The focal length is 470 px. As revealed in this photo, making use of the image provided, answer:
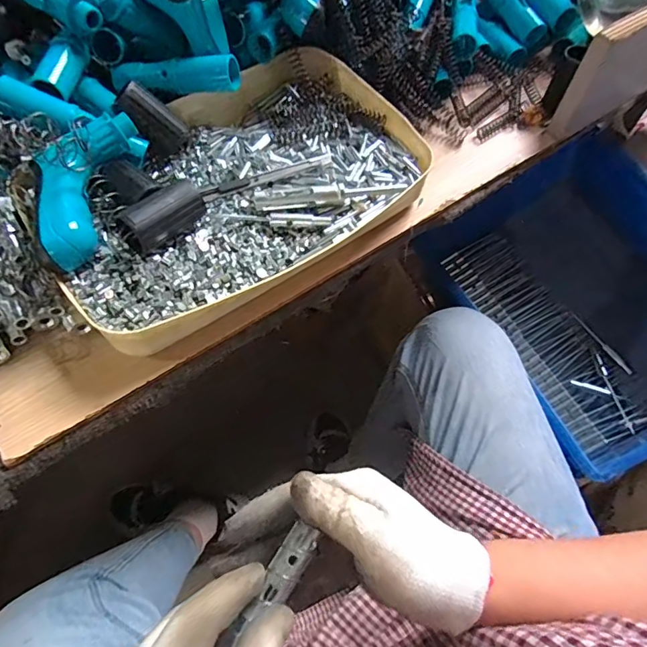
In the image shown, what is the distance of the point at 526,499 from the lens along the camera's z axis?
1.496 feet

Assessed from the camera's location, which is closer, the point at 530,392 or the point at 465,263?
the point at 530,392

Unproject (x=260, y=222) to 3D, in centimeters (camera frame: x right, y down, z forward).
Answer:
(-5.3, -8.5, 39.6)

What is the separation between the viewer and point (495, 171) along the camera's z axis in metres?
0.482

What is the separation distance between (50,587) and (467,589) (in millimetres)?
420

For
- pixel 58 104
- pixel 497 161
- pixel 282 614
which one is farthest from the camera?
pixel 497 161

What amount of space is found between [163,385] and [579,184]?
664 mm

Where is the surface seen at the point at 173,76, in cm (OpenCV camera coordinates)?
(-13.7, -22.7, 43.3)

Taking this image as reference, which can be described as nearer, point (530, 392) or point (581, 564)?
point (581, 564)

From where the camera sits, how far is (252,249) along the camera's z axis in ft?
1.251

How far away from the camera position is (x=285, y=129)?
487mm

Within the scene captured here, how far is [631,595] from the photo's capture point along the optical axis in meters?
0.263

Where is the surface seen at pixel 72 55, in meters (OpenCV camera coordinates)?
(-0.224, -0.240, 0.422)

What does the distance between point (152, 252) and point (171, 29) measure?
23.1cm

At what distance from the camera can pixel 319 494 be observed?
0.260 m

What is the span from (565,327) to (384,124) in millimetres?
448

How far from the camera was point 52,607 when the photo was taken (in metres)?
0.425

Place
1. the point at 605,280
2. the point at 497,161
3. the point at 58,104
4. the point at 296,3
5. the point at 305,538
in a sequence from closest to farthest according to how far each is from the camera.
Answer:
the point at 305,538 < the point at 58,104 < the point at 296,3 < the point at 497,161 < the point at 605,280

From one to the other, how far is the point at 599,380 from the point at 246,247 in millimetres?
554

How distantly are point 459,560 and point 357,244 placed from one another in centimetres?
28.0

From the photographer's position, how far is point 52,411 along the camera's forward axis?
356 millimetres

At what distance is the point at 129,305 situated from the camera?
13.57 inches

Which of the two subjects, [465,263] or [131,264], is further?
[465,263]
